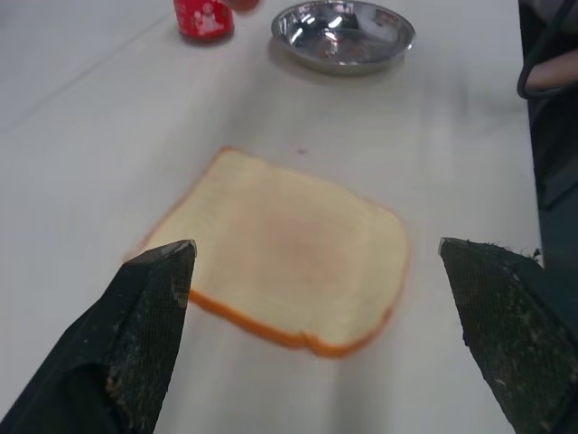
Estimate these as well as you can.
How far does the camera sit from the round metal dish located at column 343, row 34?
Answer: 379 mm.
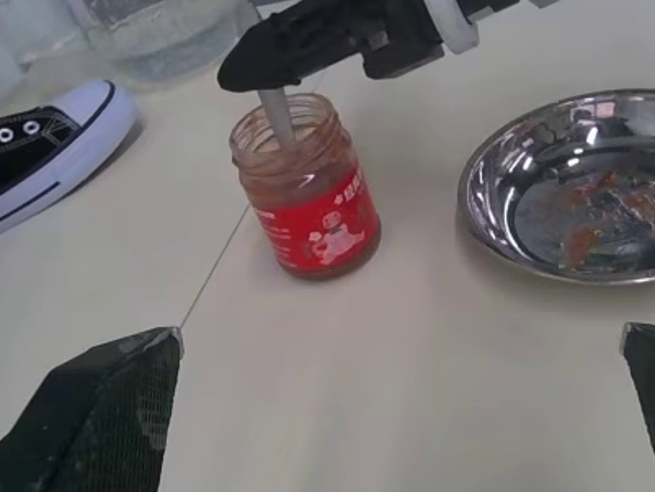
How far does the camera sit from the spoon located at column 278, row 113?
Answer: 294 mm.
